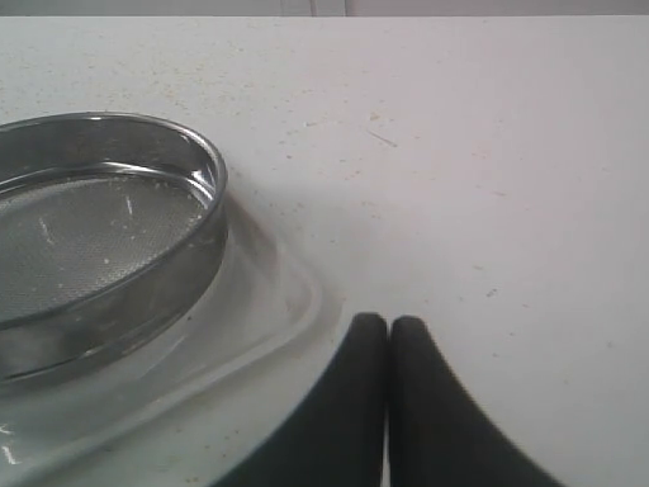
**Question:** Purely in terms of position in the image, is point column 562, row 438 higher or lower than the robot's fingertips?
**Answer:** Point column 562, row 438 is lower in the image.

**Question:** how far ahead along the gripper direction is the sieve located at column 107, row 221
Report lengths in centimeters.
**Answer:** 27.1 centimeters forward.

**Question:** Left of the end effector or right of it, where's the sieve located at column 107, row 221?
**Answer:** The answer is left.

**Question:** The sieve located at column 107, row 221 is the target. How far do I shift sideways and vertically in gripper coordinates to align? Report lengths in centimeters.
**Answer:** Go 17.6 centimeters left and 8.5 centimeters down.

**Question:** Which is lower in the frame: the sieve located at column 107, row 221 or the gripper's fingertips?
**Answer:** In the frame, the gripper's fingertips appear lower than the sieve located at column 107, row 221.

